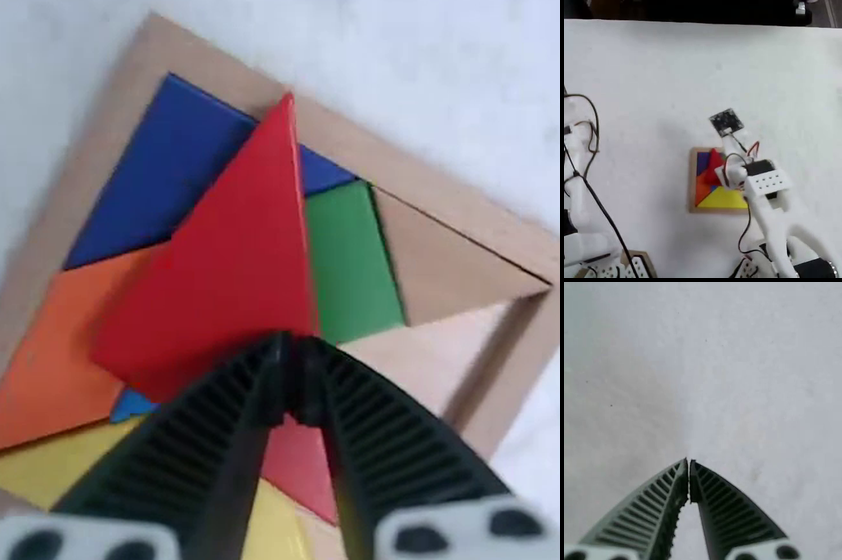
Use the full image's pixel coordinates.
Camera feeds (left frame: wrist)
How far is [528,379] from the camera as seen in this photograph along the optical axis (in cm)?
13.8

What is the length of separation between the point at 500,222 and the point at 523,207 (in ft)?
0.039

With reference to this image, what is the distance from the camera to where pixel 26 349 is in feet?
0.456

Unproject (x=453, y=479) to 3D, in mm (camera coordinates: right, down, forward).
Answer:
(26, 30, 86)

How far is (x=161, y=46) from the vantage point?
0.132 metres

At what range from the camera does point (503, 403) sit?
139 mm

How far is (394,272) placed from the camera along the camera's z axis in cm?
13.4

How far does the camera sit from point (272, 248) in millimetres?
127

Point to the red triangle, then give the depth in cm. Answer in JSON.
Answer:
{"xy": [227, 269], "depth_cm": 12.9}

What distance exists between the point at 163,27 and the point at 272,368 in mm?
79

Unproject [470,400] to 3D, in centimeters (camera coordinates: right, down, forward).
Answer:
(4.7, 3.0, 14.0)

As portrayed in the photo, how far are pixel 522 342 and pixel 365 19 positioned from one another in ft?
0.278

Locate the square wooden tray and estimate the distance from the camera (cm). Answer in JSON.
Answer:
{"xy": [544, 326], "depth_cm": 13.5}

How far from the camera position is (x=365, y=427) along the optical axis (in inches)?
3.86

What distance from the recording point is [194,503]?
3.34 inches

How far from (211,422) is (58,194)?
0.068 m
